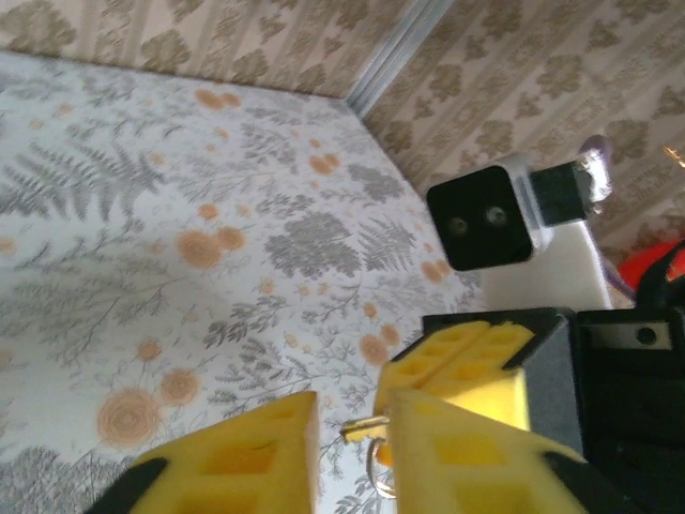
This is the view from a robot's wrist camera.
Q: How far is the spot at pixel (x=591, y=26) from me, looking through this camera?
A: 0.616 m
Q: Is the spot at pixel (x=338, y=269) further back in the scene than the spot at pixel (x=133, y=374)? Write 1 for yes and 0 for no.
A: 1
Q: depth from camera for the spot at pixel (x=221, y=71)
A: 0.618 m
